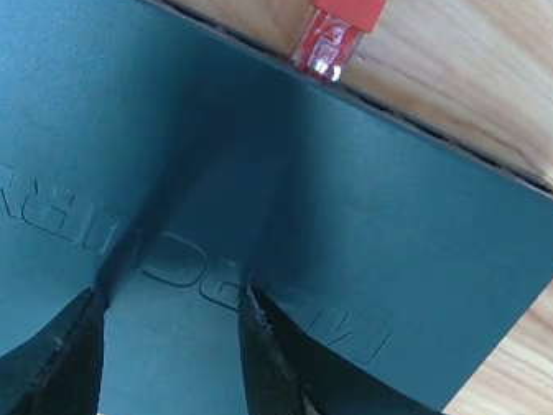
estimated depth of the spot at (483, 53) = 6.2 inches.
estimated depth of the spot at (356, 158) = 5.4 inches.
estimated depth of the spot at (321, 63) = 5.4 inches.
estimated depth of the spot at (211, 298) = 5.8 inches.
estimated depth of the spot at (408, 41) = 6.1 inches.
